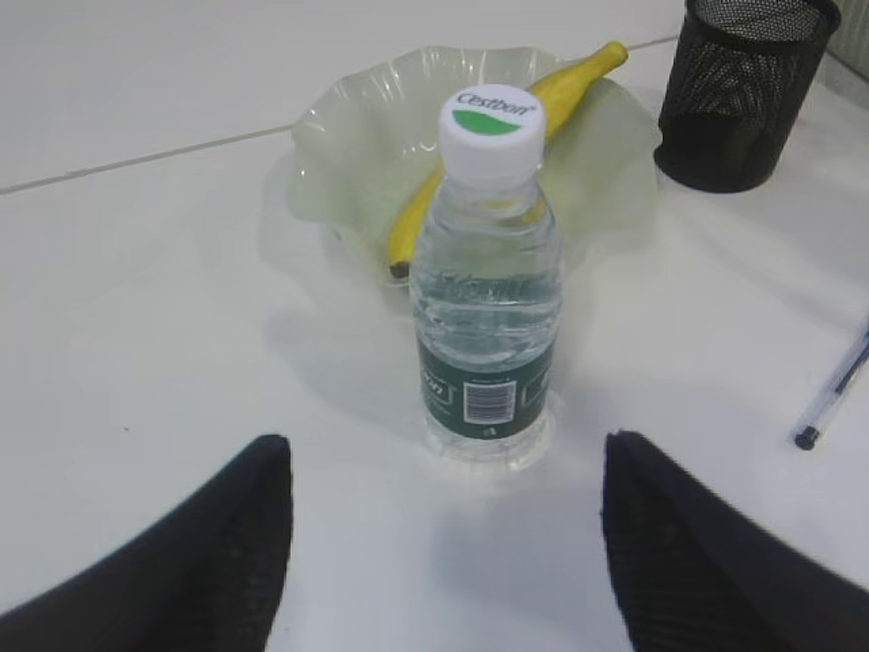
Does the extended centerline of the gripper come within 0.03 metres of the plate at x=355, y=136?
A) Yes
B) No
B) No
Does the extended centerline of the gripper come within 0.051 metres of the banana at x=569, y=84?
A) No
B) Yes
A) No
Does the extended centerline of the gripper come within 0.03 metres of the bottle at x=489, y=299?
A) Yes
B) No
A) Yes
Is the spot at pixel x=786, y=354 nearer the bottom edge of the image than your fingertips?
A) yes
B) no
B) no
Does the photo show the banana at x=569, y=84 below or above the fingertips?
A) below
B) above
B) above
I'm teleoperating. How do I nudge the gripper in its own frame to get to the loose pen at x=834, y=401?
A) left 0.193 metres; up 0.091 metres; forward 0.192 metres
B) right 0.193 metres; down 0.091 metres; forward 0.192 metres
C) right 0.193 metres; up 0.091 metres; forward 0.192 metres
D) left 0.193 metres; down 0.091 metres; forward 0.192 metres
B) right 0.193 metres; down 0.091 metres; forward 0.192 metres
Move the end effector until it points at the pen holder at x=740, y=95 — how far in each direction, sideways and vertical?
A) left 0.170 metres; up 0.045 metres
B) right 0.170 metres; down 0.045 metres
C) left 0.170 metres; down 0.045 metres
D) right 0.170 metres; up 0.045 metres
D) right 0.170 metres; up 0.045 metres
